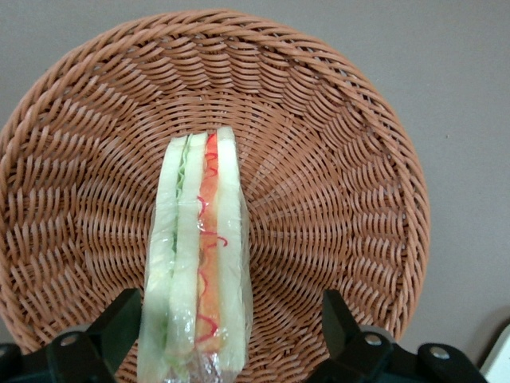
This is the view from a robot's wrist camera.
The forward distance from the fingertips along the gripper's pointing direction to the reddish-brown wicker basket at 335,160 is 3.5 inches.
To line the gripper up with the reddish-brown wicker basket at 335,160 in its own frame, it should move 2.9 inches right and 2.6 inches up.
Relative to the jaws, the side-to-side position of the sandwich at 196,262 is 0.7 inches left.
